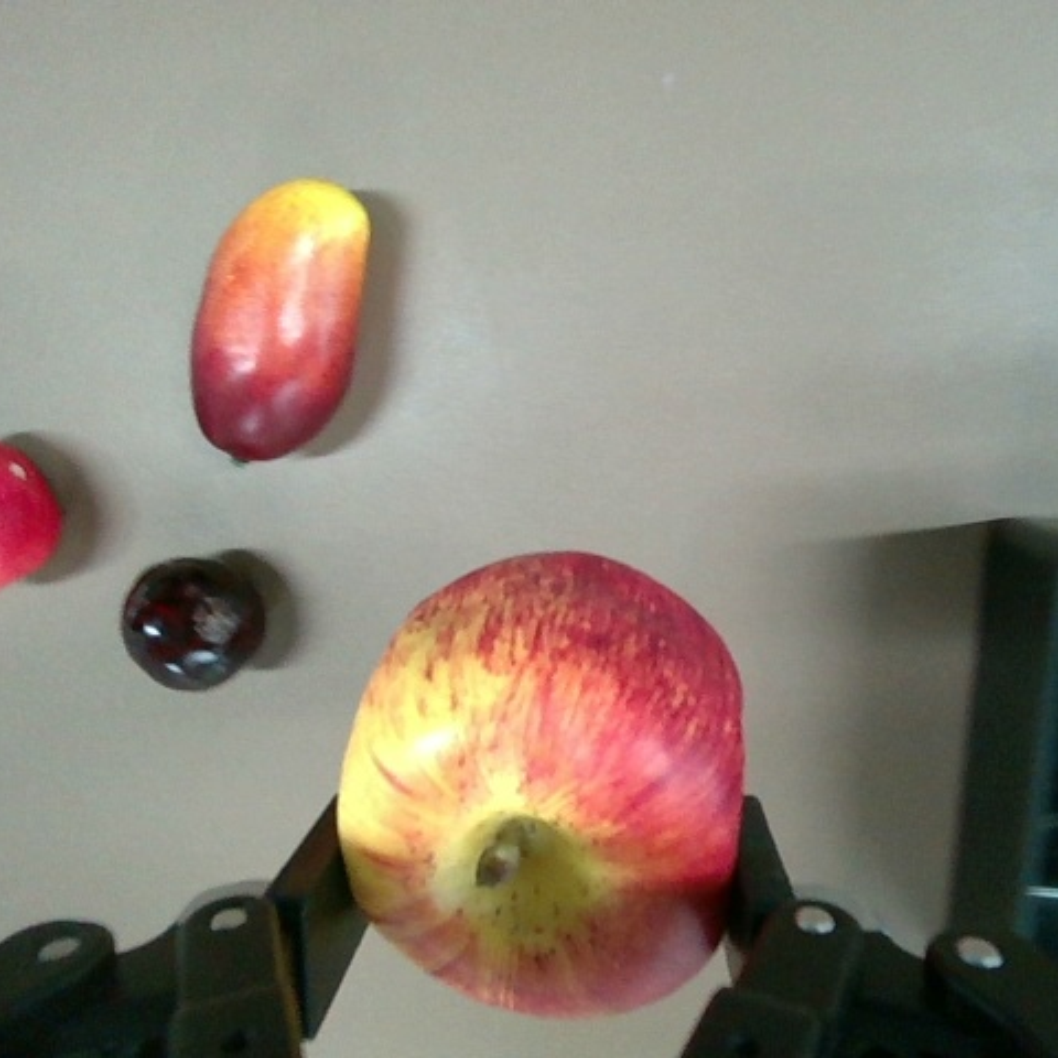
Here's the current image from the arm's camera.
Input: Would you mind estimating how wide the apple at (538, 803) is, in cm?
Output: 6.0
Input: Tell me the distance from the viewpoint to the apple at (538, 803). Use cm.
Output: 11.9
